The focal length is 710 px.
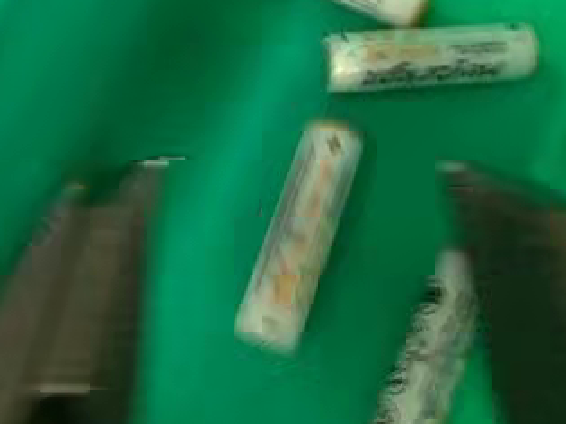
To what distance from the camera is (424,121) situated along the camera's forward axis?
0.605ft

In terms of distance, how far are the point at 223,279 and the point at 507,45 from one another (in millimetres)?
90

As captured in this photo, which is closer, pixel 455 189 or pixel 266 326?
pixel 455 189

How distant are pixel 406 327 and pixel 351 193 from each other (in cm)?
3.4

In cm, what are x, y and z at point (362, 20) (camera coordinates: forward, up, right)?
(18.6, 5.0, 2.1)

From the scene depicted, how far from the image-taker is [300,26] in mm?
185

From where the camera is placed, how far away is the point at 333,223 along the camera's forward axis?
0.173 metres

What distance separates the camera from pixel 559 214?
8.3cm

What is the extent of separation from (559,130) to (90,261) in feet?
0.482

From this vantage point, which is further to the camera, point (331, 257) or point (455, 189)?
point (331, 257)

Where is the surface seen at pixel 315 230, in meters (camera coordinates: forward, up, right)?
(0.170, -0.004, 0.007)

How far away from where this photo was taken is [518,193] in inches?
3.46

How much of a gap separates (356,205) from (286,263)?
24mm

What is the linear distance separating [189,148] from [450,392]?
0.082m

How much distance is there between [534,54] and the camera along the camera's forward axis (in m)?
0.181

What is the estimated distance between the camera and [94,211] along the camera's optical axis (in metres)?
0.075

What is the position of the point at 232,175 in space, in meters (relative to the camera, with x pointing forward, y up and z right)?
(0.175, 0.009, -0.012)

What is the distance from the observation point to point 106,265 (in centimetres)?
6.7

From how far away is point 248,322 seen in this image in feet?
0.545
